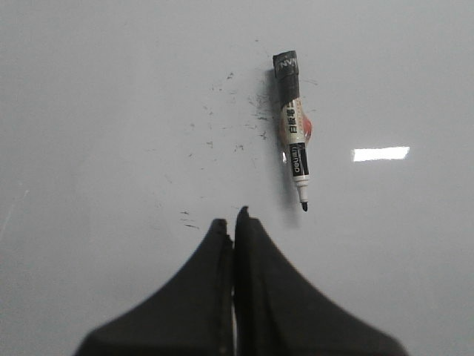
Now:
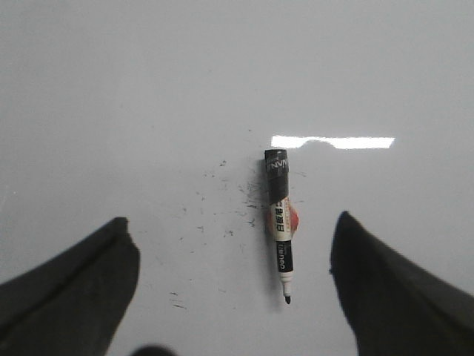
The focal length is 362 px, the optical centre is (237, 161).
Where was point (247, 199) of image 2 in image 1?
[257, 112]
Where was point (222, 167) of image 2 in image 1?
[230, 80]
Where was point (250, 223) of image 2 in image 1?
[261, 136]
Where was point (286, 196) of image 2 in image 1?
[297, 97]
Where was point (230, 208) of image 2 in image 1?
[240, 121]
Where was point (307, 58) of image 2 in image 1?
out of view
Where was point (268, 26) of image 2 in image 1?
out of view
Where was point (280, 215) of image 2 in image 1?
[292, 116]
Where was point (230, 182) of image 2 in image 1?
[239, 94]
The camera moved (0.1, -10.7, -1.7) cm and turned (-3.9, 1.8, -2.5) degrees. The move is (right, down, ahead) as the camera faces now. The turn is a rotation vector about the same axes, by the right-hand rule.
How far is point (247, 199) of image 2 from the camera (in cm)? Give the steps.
Same point in image 1: (257, 112)
Lens distortion: small
Without the rotation = (257, 112) rotated by (3.9, -1.8, 2.5) degrees = (248, 87)
Disparity in y = 87 - 199 = -112 px
Pixels from centre = 87 - 161 = -74 px
Depth = (focal length * move down - pixels from centre * move ahead) / disparity = (362 * (-10.7) - (-74) * (-1.7)) / (-112) = (-3873.4 - 125.8) / (-112) = -3999.2 / (-112) = 35.7 cm
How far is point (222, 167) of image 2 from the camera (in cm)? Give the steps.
Same point in image 1: (230, 80)
Lens distortion: small
Without the rotation = (230, 80) rotated by (3.9, -1.8, 2.5) degrees = (223, 53)
Disparity in y = 53 - 167 = -114 px
Pixels from centre = 53 - 161 = -108 px
Depth = (focal length * move down - pixels from centre * move ahead) / disparity = (362 * (-10.7) - (-108) * (-1.7)) / (-114) = (-3873.4 - 183.6) / (-114) = -4057 / (-114) = 35.6 cm
